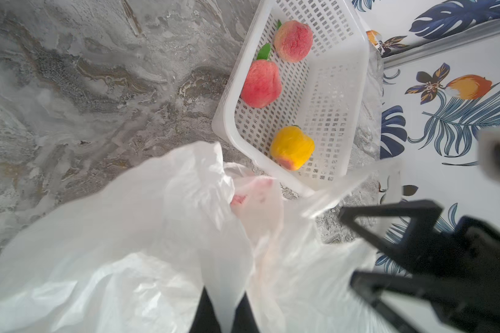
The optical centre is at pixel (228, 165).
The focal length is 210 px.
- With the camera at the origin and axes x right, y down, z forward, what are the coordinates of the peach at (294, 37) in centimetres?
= (12.5, -20.5, 37.2)
